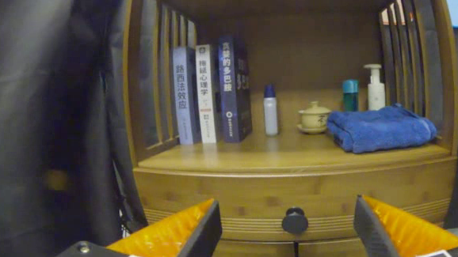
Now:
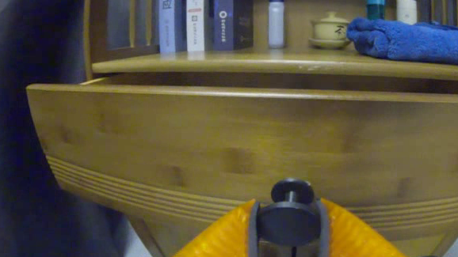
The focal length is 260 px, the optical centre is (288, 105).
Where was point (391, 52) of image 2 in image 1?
[355, 149]
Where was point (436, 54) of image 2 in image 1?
[389, 146]
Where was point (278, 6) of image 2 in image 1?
[271, 101]
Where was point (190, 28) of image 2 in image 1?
[203, 125]
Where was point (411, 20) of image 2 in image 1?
[379, 103]
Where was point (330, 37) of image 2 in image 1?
[314, 126]
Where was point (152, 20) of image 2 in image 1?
[172, 117]
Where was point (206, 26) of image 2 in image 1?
[216, 123]
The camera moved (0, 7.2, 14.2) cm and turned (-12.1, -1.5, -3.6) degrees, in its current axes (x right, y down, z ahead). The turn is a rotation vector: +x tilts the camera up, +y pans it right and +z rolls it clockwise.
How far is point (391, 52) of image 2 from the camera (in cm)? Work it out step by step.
Match in image 1: (355, 149)
Lens distortion: too large to triangulate
Depth ≈ 27.7 cm
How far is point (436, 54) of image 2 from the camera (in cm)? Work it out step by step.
Match in image 1: (389, 146)
Lens distortion: too large to triangulate
Depth ≈ 27.0 cm
